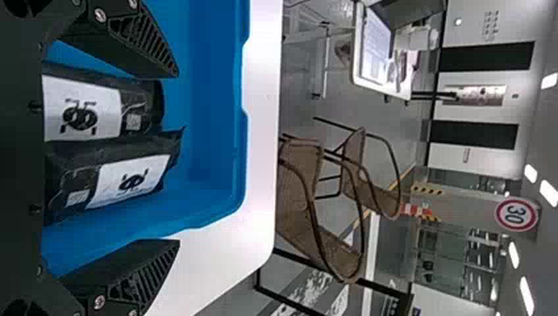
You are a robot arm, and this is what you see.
- range to the point at 402,128: 5.65 m
- est. distance the point at 57,192 to the point at 424,300: 10.08 m
- far object the point at 538,148 vs the point at 424,300: the point at 424,300
